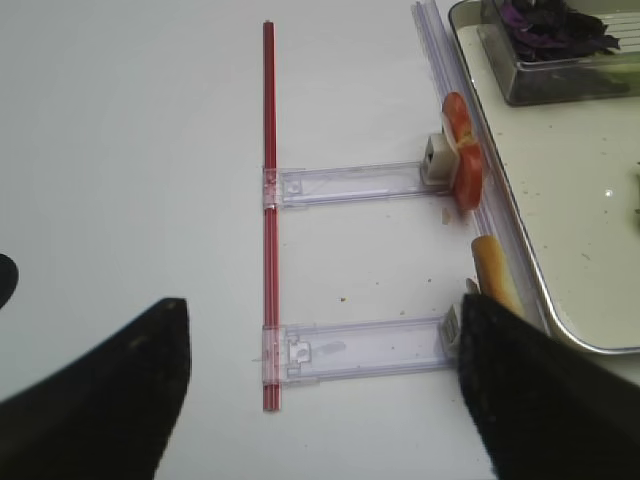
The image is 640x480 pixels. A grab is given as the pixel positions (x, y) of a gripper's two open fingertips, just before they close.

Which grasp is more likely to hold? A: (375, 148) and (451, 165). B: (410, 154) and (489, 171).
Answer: B

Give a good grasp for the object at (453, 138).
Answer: [[400, 157], [493, 145]]

